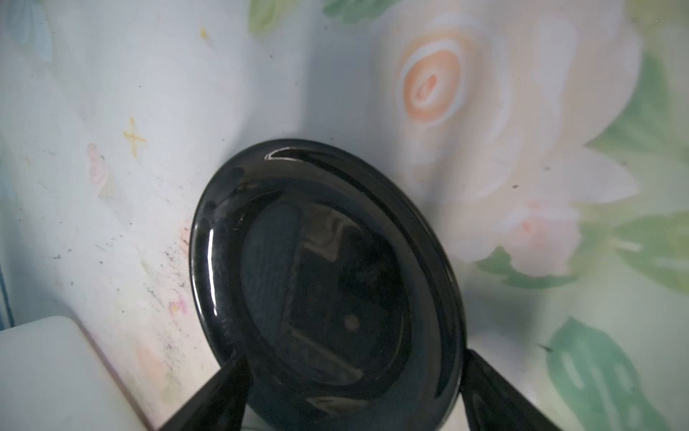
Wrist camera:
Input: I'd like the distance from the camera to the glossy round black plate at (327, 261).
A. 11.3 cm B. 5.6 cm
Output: A.
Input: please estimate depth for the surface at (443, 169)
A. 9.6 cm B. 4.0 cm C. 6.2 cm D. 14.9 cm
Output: A.
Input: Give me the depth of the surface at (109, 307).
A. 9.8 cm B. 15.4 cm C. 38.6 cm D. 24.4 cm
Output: D.
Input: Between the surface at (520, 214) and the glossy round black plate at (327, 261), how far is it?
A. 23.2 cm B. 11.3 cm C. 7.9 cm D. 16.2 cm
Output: C.
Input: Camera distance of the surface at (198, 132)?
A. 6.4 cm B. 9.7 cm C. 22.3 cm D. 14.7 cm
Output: D.
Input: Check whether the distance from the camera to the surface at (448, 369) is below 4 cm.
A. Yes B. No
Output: B.
